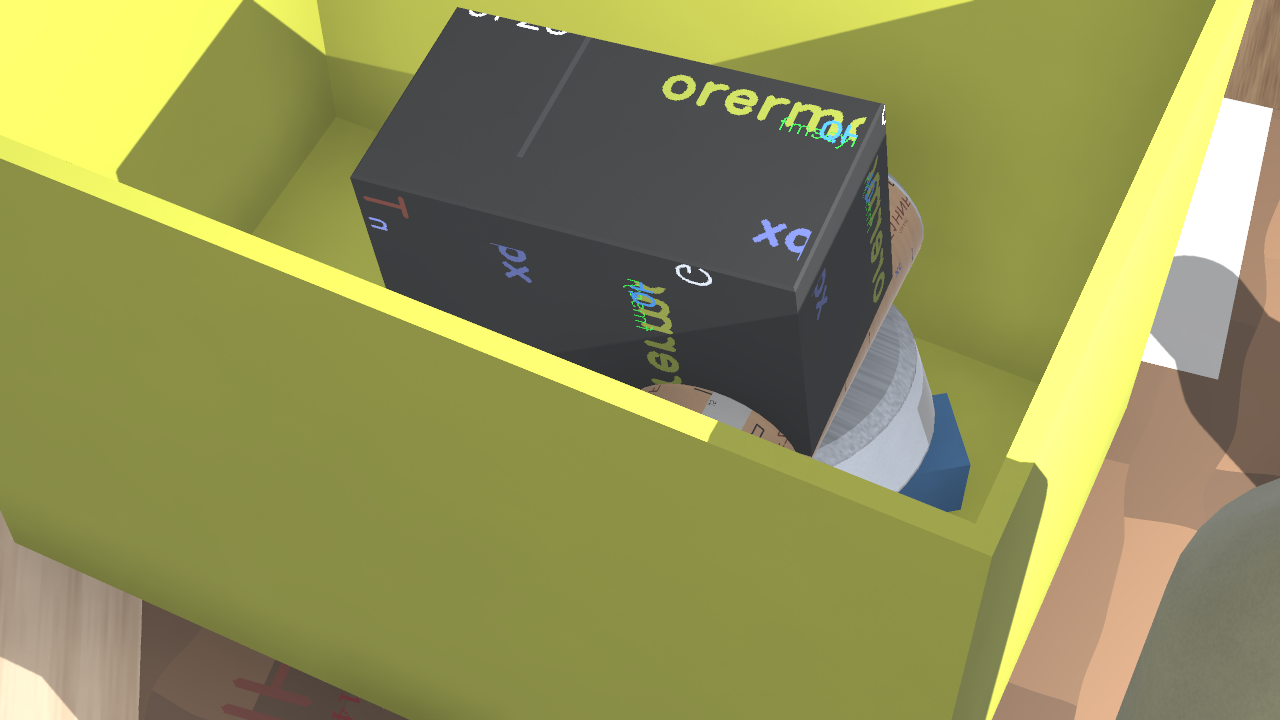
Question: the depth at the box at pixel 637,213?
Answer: Estimated at 59.9 centimetres.

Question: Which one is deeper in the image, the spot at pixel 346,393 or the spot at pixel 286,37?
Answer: The more distant is the spot at pixel 286,37.

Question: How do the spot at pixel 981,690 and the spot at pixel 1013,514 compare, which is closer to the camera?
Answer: The spot at pixel 1013,514.

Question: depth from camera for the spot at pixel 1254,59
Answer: About 206.5 centimetres from the camera.

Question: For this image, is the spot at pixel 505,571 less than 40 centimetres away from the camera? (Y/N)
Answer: N

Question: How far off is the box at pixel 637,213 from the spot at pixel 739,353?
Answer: Somewhere around 4.6 centimetres.

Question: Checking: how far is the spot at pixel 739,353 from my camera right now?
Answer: That's 61.0 centimetres.

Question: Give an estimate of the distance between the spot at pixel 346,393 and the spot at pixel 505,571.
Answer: About 6.9 centimetres.

